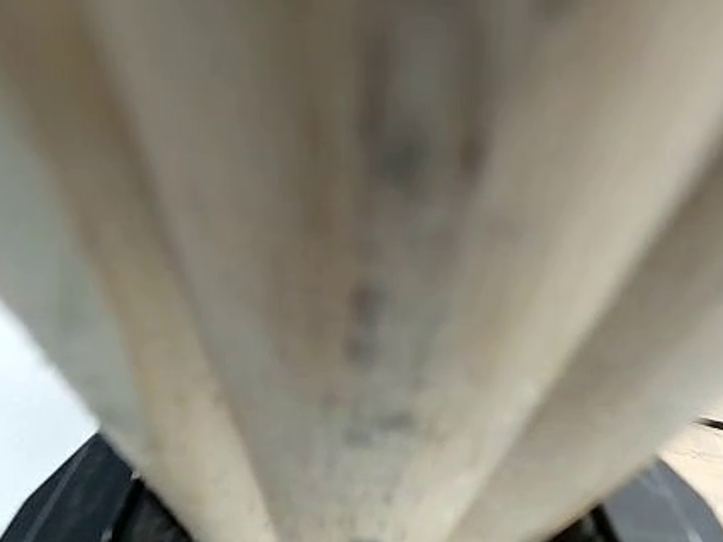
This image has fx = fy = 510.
| distance from camera to point (666, 473) | 61 millimeters. |
| viewer distance to point (713, 323) | 40 millimeters. |
| point (655, 17) camera depth | 32 millimeters. |
| point (72, 466)/point (211, 119) farther from lens | Point (72, 466). |
| camera depth of point (433, 474) | 51 millimeters. |
| range to point (369, 408) | 45 millimeters. |
